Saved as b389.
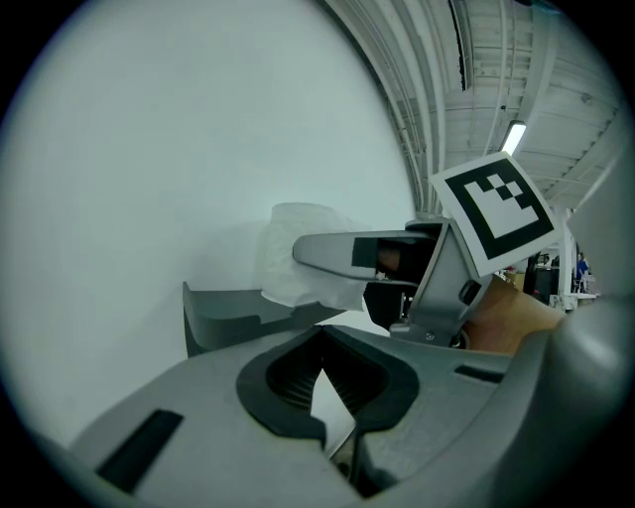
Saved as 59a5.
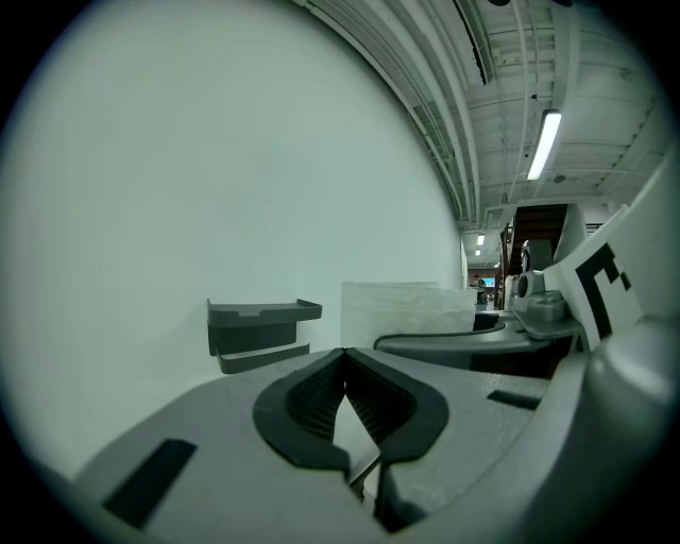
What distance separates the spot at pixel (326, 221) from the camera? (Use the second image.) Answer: 403 mm
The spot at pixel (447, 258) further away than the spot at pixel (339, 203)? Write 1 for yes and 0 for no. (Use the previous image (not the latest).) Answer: 0
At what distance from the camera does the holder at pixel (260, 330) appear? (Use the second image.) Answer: 270 mm
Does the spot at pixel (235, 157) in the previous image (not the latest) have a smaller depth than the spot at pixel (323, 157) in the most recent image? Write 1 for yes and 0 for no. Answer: 1
